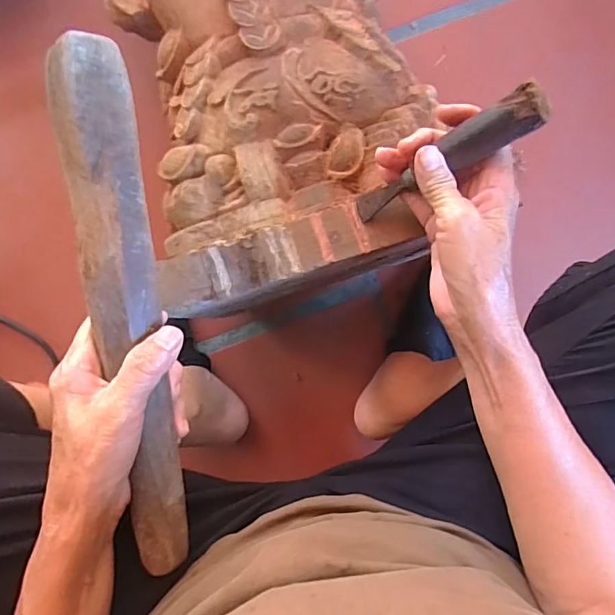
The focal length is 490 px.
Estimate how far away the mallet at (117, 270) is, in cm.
30.3
